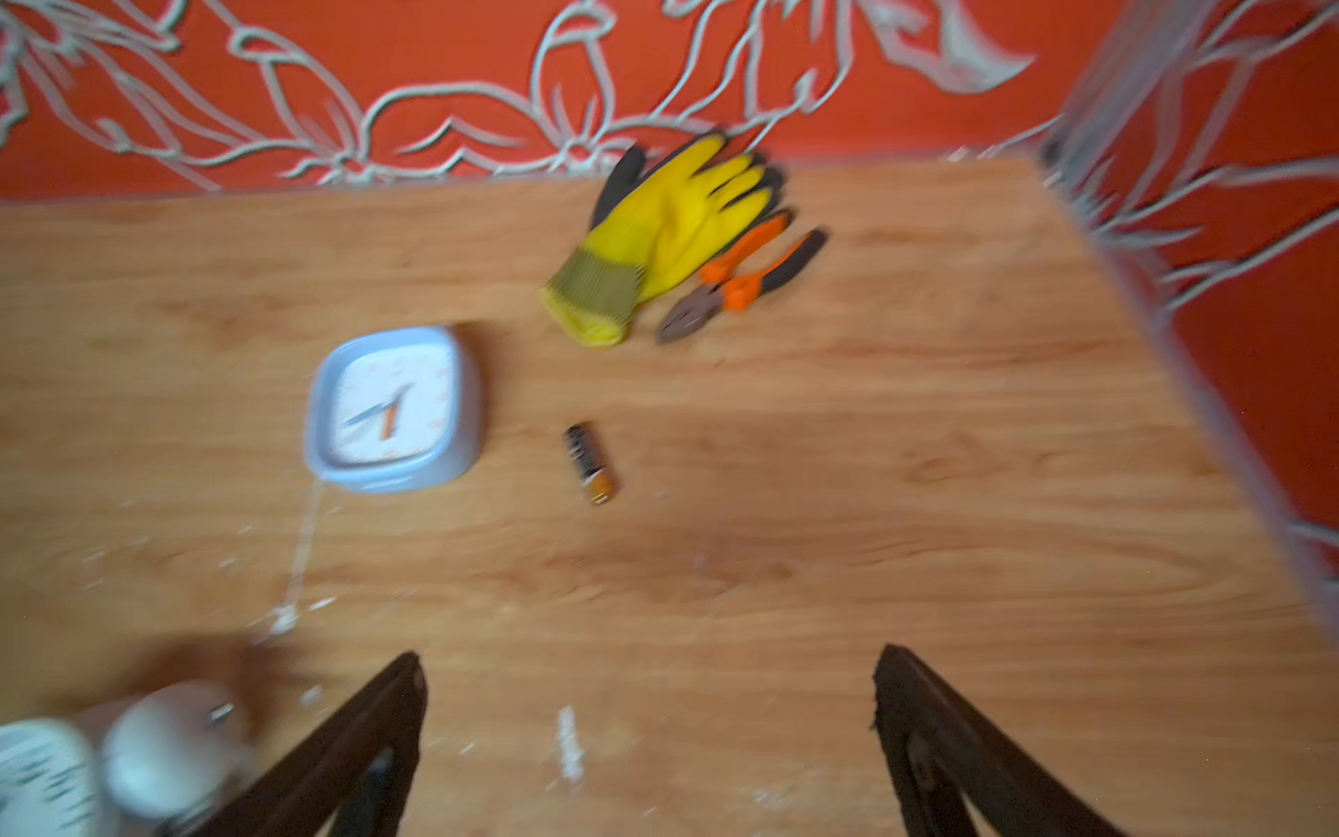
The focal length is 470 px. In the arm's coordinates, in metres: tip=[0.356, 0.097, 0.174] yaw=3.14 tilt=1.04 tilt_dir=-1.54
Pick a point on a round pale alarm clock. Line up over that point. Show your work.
Round pale alarm clock: at (392, 434)
Where the gripper would land: (674, 710)
Gap right in the image ~ -0.165 m
Gap up in the image ~ 0.130 m
Image right, in the arm's axes = (cos(yaw), sin(yaw)) = (cos(3.14), sin(3.14)) = (-1.000, 0.002)
Image up, in the arm's axes = (-sin(yaw), cos(yaw)) = (-0.002, -1.000)
Move = gap right * image right + gap up * image up = -0.165 * (-1.000, 0.002) + 0.130 * (-0.002, -1.000) = (0.165, -0.130) m
Goal = tip + move = (0.356, 0.097) + (0.165, -0.130) = (0.521, -0.033) m
Length of the move = sqrt(0.165**2 + (-0.130)**2) = 0.210 m
Lined up before moving (within 0.02 m)? 0.210 >= 0.02, so no
